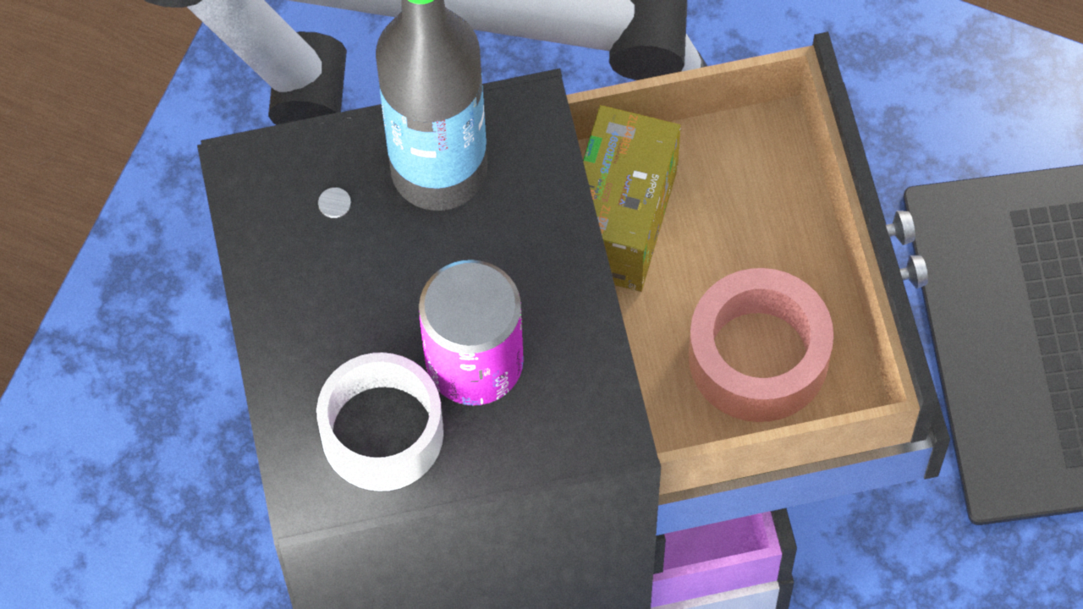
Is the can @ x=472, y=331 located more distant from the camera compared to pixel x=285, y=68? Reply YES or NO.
NO
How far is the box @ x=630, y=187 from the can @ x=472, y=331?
Roughly 0.8 feet
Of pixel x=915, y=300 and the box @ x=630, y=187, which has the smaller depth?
The box @ x=630, y=187
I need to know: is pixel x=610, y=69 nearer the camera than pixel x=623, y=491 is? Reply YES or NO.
NO
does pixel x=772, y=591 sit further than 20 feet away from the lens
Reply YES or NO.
NO
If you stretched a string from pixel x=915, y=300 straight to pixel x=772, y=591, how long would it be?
Roughly 1.2 feet
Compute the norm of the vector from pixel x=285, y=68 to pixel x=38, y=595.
Roughly 1.7 feet
